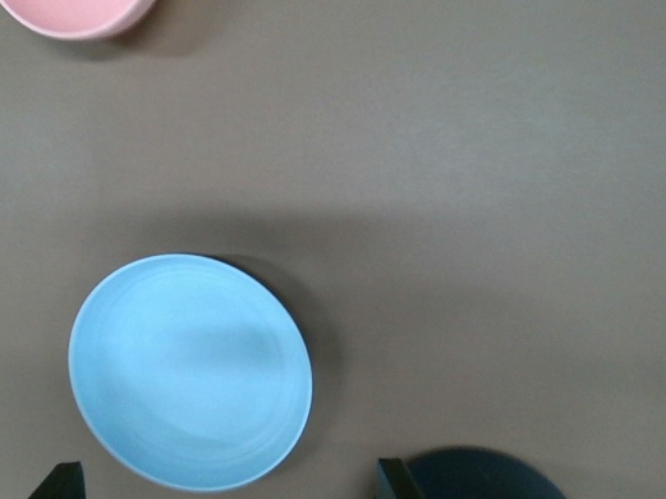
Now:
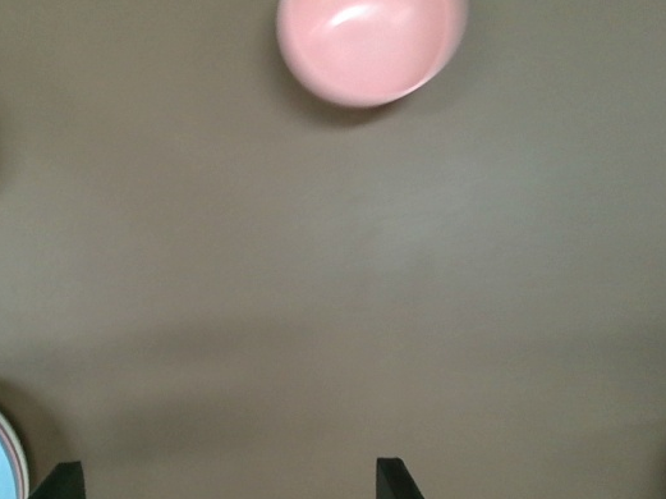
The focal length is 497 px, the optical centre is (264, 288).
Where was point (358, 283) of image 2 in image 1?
[89, 237]
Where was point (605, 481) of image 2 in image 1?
[301, 488]
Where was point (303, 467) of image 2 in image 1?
[28, 403]
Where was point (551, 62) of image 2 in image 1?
[322, 13]
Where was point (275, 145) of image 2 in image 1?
[21, 72]
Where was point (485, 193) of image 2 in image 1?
[224, 163]
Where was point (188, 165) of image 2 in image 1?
out of view
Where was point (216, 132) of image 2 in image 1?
out of view
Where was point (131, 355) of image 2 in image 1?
out of view
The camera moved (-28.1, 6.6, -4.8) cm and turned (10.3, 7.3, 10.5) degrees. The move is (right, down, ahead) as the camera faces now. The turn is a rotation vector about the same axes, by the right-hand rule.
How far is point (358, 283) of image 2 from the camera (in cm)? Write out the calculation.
In image 1: (89, 237)
Lens distortion: small
Without the rotation = (89, 237) rotated by (-10.3, -7.3, -10.5) degrees = (15, 367)
Parallax in x = 15 - 358 = -343 px
Pixels from centre = 15 - 264 = -249 px
Depth = (focal length * move right - pixels from centre * move ahead) / parallax = (497 * (-28.1) - (-249) * (-4.8)) / (-343) = (-13965.7 - 1195.2) / (-343) = -15160.9 / (-343) = 44.2 cm
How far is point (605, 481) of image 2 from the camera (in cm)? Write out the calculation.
In image 1: (301, 488)
Lens distortion: small
Without the rotation = (301, 488) rotated by (-10.3, -7.3, -10.5) degrees = (286, 594)
Parallax in x = 286 - 605 = -319 px
Pixels from centre = 286 - 264 = 22 px
Depth = (focal length * move right - pixels from centre * move ahead) / parallax = (497 * (-28.1) - 22 * (-4.8)) / (-319) = (-13965.7 - (-105.6)) / (-319) = -13860.1 / (-319) = 43.4 cm
